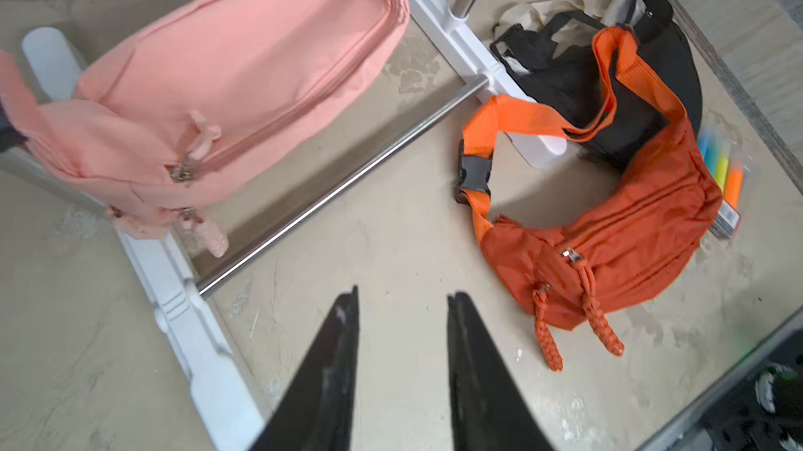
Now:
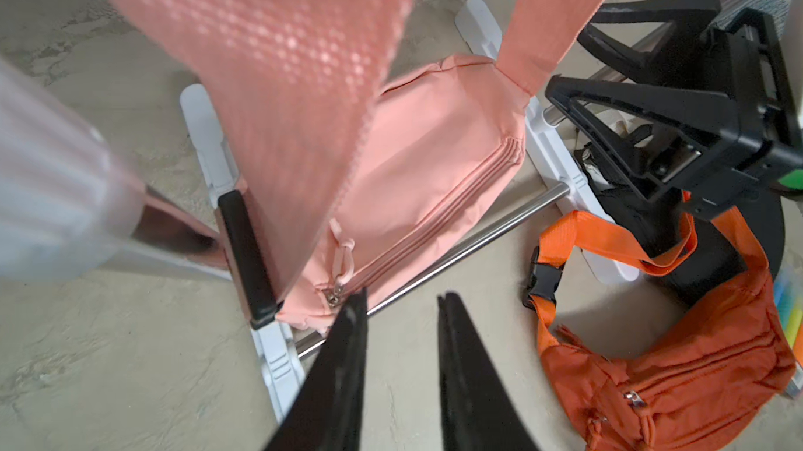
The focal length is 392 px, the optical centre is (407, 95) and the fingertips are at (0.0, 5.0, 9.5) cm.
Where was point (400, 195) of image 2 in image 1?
[279, 79]
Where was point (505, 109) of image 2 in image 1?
out of view
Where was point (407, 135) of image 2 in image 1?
[285, 22]
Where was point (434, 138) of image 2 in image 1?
[315, 20]
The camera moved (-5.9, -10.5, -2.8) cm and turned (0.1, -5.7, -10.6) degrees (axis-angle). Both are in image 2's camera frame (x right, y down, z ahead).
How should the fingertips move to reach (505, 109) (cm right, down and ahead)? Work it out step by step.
Same point in image 1: out of view, so can't triangulate
Depth ≈ 34.3 cm
Right of the camera ≈ 8.7 cm
Down from the camera ≈ 1.1 cm
From the fingertips = (right, down, depth) - fingertips = (8.7, 1.1, 34.3) - (0.0, 5.0, 9.5) = (8.7, -3.9, 24.8) cm
Between the fingers? no
